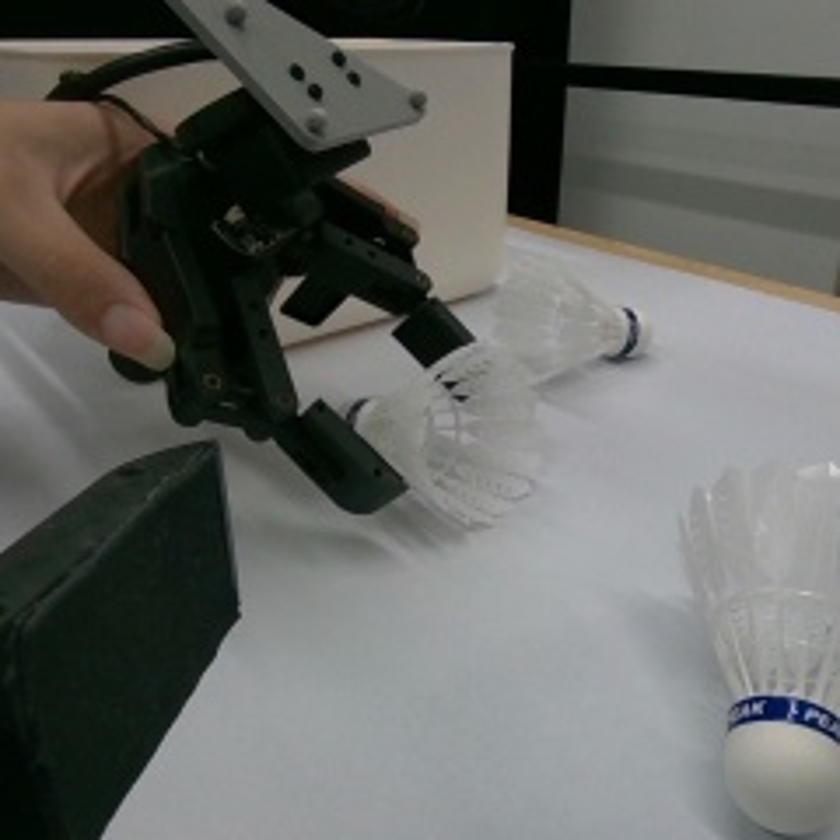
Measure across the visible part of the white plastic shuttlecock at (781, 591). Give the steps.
Physical size ≈ 7.7 cm
Opposite edges: (724, 779), (820, 468)
Size in the image = sqrt((820 - 724)^2 + (779 - 468)^2) = 325 px
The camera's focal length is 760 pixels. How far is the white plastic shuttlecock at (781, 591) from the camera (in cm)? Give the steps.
Depth = focal length * physical size / size in the image = 760 * 7.7 / 325 = 18.0 cm
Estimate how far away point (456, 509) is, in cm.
26.8
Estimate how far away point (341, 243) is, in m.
0.27
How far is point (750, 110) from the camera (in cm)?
148.3
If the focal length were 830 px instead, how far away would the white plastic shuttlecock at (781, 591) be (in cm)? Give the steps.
Depth = focal length * physical size / size in the image = 830 * 7.7 / 325 = 19.7 cm
